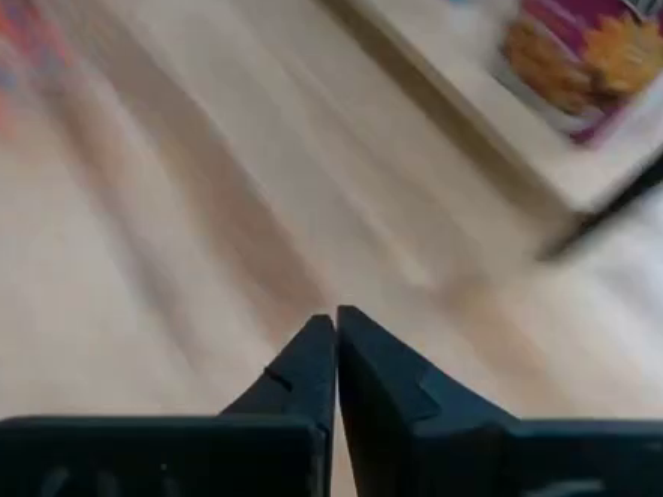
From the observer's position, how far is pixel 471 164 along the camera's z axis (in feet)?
1.033

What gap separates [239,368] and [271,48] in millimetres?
219

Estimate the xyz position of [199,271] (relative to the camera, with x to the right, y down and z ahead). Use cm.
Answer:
(-7.4, 1.3, 26.6)

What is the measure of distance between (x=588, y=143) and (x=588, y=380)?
0.126 meters

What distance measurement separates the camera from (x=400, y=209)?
0.297 metres

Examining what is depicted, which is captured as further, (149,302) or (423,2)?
(423,2)

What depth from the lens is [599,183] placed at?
264 millimetres

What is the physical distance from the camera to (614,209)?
0.803 feet

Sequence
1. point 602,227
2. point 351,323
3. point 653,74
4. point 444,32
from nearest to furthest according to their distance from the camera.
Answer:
point 351,323, point 653,74, point 602,227, point 444,32

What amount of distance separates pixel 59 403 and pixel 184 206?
0.405ft

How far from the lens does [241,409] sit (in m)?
0.062

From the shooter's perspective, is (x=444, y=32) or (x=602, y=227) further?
(x=444, y=32)

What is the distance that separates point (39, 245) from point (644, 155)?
335mm

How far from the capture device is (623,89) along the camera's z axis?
0.242 metres

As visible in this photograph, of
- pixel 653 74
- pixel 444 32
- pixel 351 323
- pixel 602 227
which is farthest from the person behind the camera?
pixel 444 32

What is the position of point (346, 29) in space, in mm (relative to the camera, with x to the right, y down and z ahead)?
(10, -157, 349)

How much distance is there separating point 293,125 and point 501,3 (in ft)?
0.478

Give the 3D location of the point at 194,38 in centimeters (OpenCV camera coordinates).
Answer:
(-9.6, -14.7, 33.1)

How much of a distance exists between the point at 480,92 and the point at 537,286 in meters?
0.114

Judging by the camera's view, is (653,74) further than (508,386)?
No

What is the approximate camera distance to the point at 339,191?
0.973 feet

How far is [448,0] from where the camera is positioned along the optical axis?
302mm

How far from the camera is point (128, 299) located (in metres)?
0.255
